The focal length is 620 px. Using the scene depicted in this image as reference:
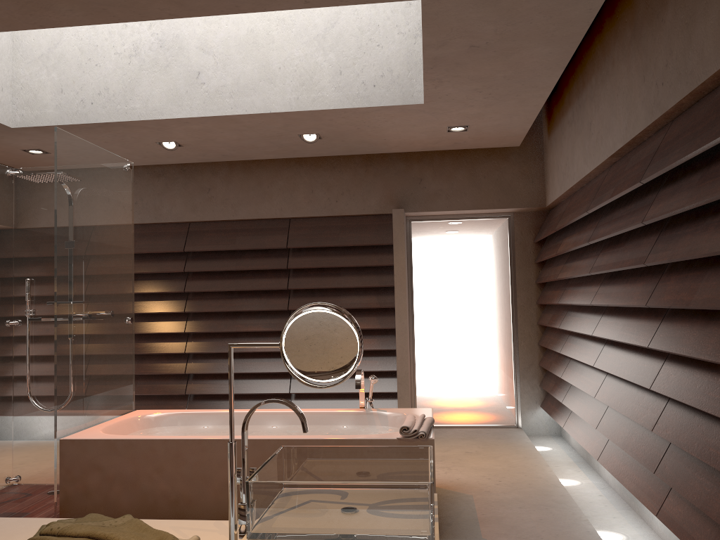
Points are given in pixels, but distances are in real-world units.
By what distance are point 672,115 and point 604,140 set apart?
0.89 metres

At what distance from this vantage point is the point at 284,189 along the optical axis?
5831mm

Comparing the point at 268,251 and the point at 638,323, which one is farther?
the point at 268,251

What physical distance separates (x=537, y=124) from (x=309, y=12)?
2.41 m

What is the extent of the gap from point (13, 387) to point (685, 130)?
4.37 meters

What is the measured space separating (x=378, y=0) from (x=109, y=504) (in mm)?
2855

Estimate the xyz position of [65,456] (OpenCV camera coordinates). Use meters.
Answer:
(-1.58, 1.00, 3.34)

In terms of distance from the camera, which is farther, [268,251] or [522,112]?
[268,251]

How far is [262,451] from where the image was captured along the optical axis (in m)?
3.22

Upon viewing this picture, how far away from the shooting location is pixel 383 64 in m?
4.19

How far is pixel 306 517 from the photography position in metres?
1.34

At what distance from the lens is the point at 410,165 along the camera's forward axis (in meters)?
5.71

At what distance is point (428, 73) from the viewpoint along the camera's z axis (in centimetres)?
359

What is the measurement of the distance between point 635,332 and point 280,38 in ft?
9.63

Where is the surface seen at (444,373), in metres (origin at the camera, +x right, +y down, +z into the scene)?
(0.80, 0.98, 5.87)

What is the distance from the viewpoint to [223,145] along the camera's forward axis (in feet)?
16.7

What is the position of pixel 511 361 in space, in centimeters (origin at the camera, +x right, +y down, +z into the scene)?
(141, 85, 581)

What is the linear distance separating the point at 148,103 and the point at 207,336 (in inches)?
91.7

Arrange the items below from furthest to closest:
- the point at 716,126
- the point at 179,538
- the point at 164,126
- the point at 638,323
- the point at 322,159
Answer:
the point at 322,159, the point at 164,126, the point at 638,323, the point at 716,126, the point at 179,538

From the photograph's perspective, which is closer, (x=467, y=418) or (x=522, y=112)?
(x=522, y=112)

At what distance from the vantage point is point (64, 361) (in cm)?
344

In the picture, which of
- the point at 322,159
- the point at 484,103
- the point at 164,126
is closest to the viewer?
the point at 484,103

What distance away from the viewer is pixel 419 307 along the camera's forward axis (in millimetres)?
5923
